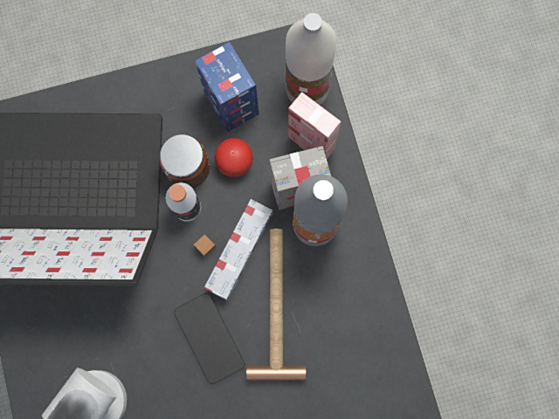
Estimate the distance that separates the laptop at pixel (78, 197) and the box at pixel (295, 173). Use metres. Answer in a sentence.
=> The 3D distance between the laptop at pixel (78, 197) and the box at pixel (295, 173) comes to 0.46 m.
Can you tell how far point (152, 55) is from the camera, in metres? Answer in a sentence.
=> Along the camera's viewing axis, point (152, 55) is 2.32 m out.
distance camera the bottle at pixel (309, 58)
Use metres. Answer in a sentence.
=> Relative to the camera, the bottle at pixel (309, 58) sits at a depth of 1.29 m.
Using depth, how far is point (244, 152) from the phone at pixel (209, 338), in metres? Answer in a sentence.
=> The vector from point (244, 152) to the phone at pixel (209, 338) has a length of 0.36 m.
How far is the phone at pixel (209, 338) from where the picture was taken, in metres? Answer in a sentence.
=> In this image, the depth of the phone at pixel (209, 338) is roughly 1.44 m.
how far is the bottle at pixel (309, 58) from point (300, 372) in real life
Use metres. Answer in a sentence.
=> distance from point (300, 372) to the bottle at pixel (309, 58) is roughly 0.57 m
